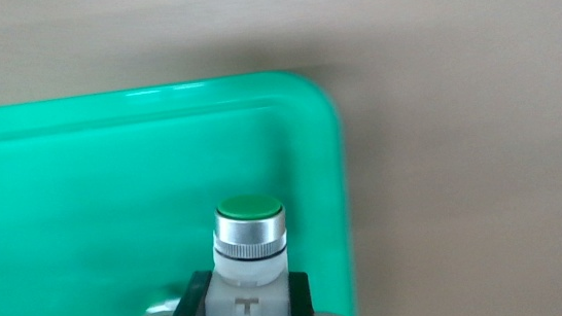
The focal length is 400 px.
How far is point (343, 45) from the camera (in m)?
0.237
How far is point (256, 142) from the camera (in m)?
0.253
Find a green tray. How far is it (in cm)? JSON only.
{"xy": [79, 201], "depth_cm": 26.0}
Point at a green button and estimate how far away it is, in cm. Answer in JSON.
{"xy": [244, 207], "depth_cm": 14.0}
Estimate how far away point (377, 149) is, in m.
0.258
